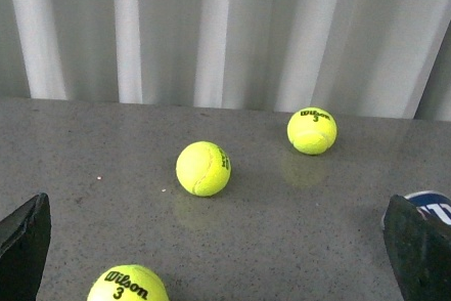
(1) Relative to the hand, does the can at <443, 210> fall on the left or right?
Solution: right
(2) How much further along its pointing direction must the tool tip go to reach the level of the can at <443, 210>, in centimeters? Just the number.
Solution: 23
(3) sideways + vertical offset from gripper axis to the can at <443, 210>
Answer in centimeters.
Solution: right: 26, then down: 20
